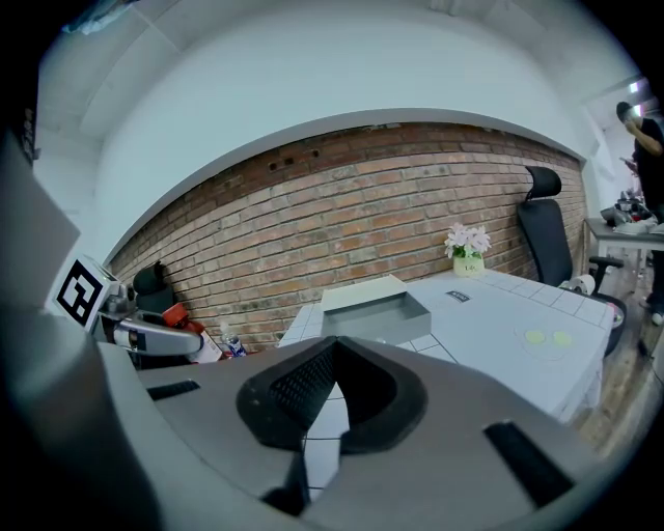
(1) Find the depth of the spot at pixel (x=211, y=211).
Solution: 64.6 cm
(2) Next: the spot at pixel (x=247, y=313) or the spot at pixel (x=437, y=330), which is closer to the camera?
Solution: the spot at pixel (x=437, y=330)
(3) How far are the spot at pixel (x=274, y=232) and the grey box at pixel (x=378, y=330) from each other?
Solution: 55.7 cm
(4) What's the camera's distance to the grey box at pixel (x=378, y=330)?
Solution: 29.2 cm
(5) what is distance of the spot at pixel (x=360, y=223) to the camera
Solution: 61.5 cm
